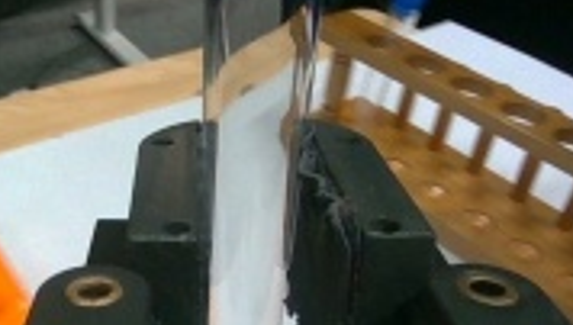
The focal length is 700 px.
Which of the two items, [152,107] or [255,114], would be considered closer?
[255,114]

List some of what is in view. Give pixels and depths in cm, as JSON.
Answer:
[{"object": "blue-capped test tube", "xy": [259, 143], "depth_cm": 7.8}]

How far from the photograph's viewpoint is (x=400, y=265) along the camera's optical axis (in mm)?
76

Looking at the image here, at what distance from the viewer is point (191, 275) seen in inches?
3.06

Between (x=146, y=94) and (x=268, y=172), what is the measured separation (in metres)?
0.479

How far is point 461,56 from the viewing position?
2.022ft

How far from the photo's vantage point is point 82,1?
85.11 inches

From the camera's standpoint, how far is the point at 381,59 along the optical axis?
402 millimetres

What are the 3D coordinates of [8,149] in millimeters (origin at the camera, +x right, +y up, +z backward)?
(-191, 9, -456)

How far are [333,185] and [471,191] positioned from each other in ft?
1.166

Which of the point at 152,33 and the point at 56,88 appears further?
the point at 152,33

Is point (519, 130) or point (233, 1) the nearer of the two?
point (233, 1)

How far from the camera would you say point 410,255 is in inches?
2.98

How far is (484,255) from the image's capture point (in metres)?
0.387

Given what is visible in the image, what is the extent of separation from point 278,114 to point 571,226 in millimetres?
368

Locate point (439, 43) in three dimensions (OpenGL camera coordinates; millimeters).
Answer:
(129, 104, -633)

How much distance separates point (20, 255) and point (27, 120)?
6.67 inches

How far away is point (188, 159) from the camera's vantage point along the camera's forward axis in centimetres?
9.4
